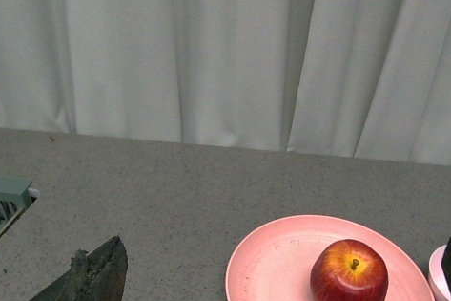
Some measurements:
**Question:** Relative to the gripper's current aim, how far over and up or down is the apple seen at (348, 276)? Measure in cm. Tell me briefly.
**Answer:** The move is 9.1 cm right and 20.0 cm down.

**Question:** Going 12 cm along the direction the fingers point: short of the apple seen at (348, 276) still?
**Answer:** Yes

